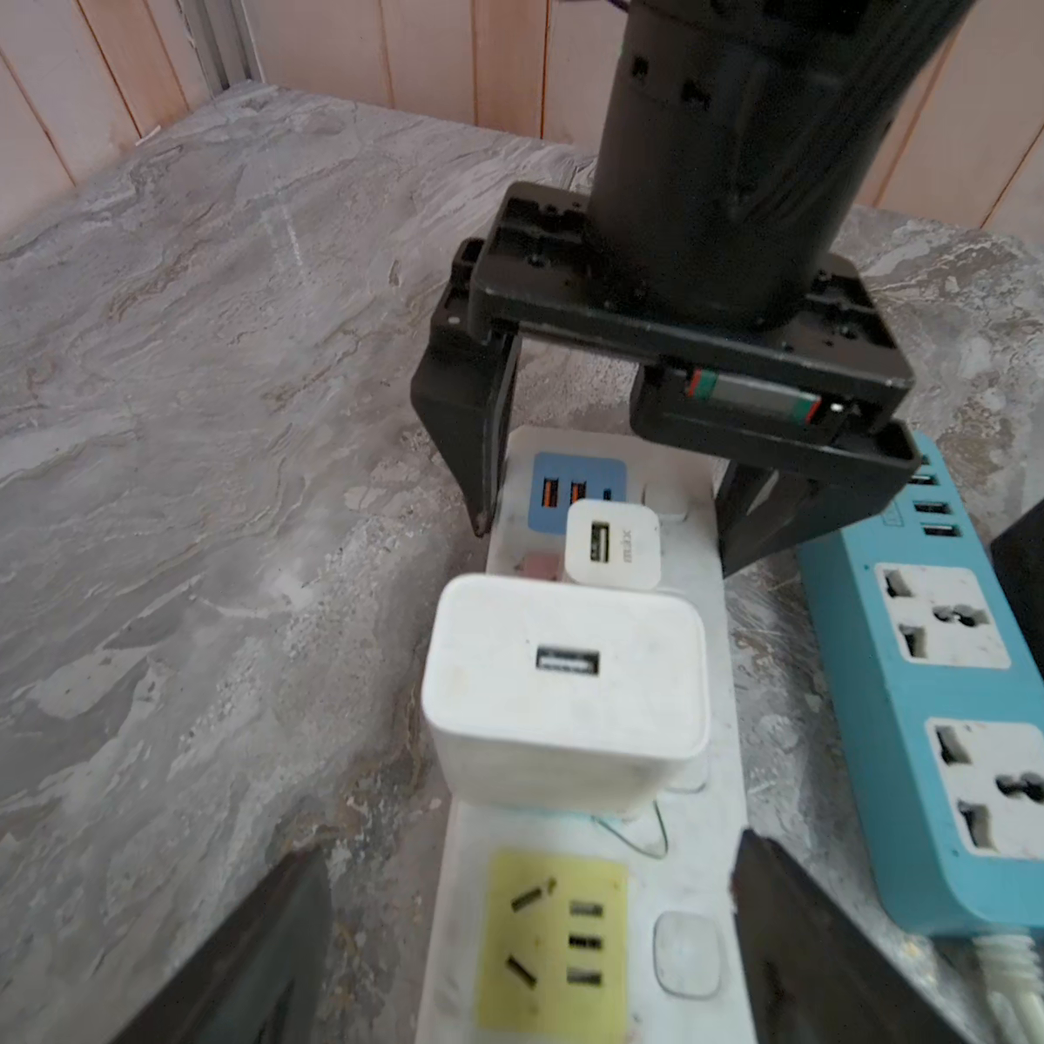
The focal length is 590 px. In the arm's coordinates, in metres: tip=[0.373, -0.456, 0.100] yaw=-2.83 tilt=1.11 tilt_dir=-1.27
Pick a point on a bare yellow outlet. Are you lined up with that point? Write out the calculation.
Bare yellow outlet: at (549, 941)
Spot straight below the gripper: (529, 908)
Gap right in the picture ≈ 0.004 m
Gap up in the picture ≈ -0.006 m
Picture right, in the arm's axes = (cos(yaw), sin(yaw)) = (cos(-2.83), sin(-2.83)) = (-0.952, -0.307)
Picture up, in the arm's axes = (-sin(yaw), cos(yaw)) = (0.307, -0.952)
Move = gap right × picture right + gap up × picture up = 0.004 × (-0.952, -0.307) + (-0.006) × (0.307, -0.952) = (-0.006, 0.004) m
Goal = tip + move = (0.373, -0.456) + (-0.006, 0.004) = (0.367, -0.452) m
Length of the move = √((-0.006)² + 0.004²) = 0.007 m
Lined up (within 0.02 m)? 0.007 < 0.02, so yes
